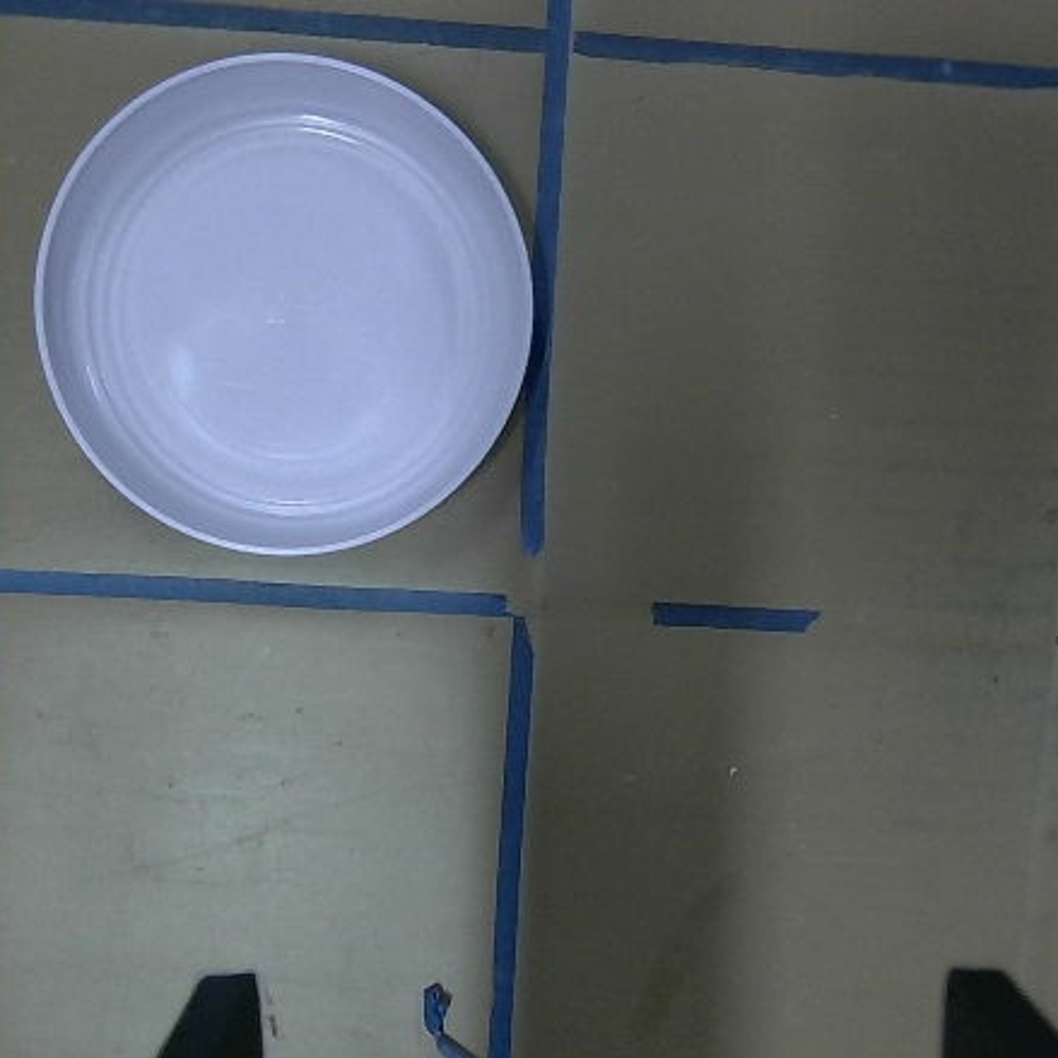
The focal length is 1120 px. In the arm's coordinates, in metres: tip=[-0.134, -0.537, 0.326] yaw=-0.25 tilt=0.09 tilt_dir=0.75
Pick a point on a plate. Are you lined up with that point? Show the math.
Plate: pixel (283, 287)
Where the gripper would land: (523, 690)
Offset right in the image ~ -0.093 m
Offset up in the image ~ 0.167 m
Image right, in the arm's axes = (cos(yaw), sin(yaw)) = (cos(-0.25), sin(-0.25)) = (0.969, -0.247)
Image up, in the arm's axes = (-sin(yaw), cos(yaw)) = (0.247, 0.969)
Move = offset right * image right + offset up * image up = -0.093 * (0.969, -0.247) + 0.167 * (0.247, 0.969) = (-0.049, 0.185) m
Goal = tip + move = (-0.134, -0.537) + (-0.049, 0.185) = (-0.183, -0.352) m
Distance to move = sqrt((-0.049)**2 + 0.185**2) = 0.191 m
Lined up (within 0.02 m)? 0.191 >= 0.02, so no
